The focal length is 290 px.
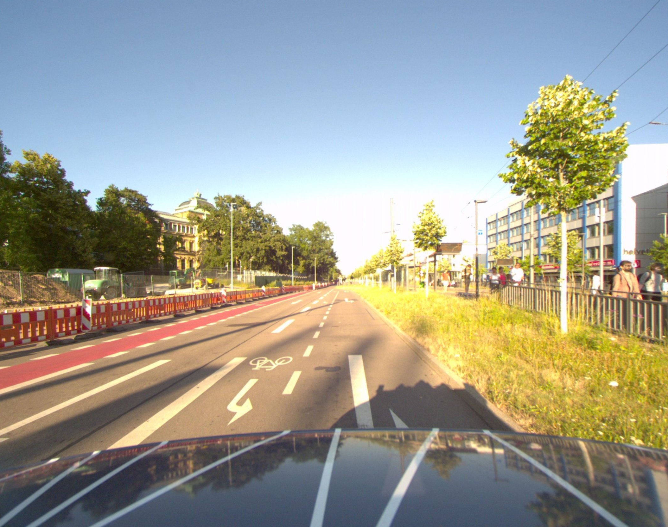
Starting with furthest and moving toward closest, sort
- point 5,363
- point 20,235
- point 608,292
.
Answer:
point 20,235
point 5,363
point 608,292

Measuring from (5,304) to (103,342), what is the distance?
1171 centimetres

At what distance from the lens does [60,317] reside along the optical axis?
29.2 ft

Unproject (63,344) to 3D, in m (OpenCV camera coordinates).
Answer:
(-7.94, 2.43, 8.47)

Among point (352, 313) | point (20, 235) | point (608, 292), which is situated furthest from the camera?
point (20, 235)

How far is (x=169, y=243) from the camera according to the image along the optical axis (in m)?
76.6

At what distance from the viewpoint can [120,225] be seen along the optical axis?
43.0 meters

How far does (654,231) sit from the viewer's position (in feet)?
125

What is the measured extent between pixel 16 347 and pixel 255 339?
607cm

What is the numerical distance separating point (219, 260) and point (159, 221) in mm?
15740

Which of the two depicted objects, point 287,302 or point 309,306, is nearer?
point 309,306

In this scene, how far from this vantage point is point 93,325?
9866 millimetres

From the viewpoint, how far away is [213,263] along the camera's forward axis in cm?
7654

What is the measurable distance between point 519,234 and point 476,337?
215 feet

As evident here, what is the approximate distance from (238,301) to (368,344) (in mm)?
18725

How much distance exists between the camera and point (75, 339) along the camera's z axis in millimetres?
9946

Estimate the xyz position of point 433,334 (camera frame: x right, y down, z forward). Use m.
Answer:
(2.60, 1.88, 7.36)

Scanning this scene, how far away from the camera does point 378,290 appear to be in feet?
105

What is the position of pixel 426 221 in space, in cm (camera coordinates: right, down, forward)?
(486, -217, 1527)

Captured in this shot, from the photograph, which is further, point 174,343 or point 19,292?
point 19,292

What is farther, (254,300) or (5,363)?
(254,300)

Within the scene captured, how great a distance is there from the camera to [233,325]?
11621 millimetres

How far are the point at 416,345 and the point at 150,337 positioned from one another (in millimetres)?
8704
